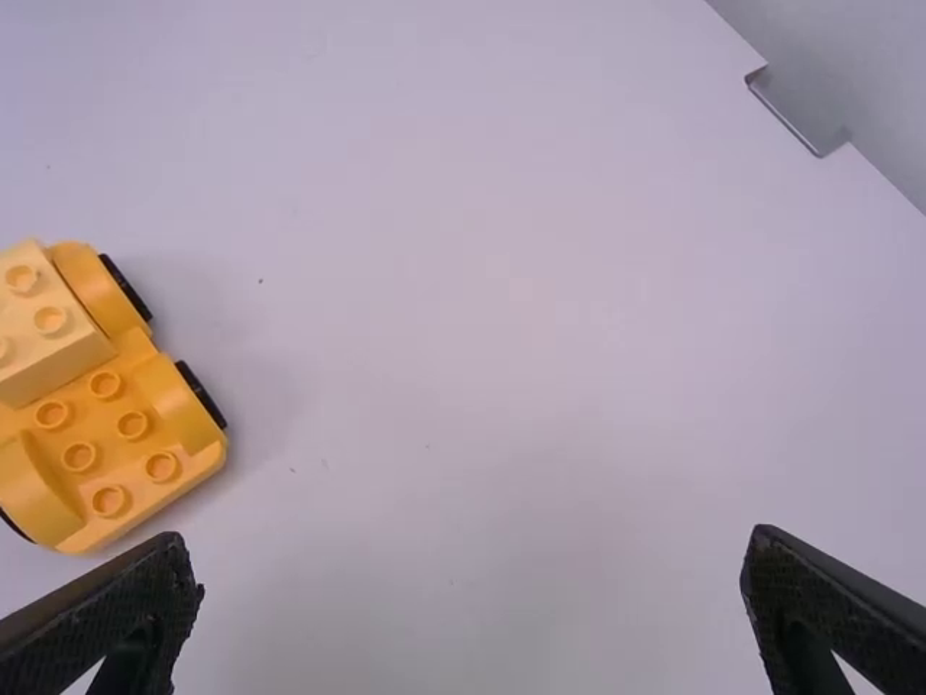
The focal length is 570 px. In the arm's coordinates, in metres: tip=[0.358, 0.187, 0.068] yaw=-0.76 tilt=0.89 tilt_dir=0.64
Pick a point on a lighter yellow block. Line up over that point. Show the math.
Lighter yellow block: pixel (42, 330)
Where the gripper would land: (405, 585)
Gap right in the picture ≈ -0.107 m
Gap up in the picture ≈ 0.064 m
Picture right, in the arm's axes = (cos(yaw), sin(yaw)) = (cos(-0.76), sin(-0.76)) = (0.725, -0.689)
Picture up, in the arm's axes = (-sin(yaw), cos(yaw)) = (0.689, 0.725)
Move = gap right · picture right + gap up · picture up = -0.107 · (0.725, -0.689) + 0.064 · (0.689, 0.725) = (-0.033, 0.120) m
Target = tip + move = (0.358, 0.187) + (-0.033, 0.120) = (0.325, 0.307) m
Distance to move = √((-0.033)² + 0.120²) = 0.124 m
Lined up before moving (within 0.02 m)? 0.124 ≥ 0.02, so no
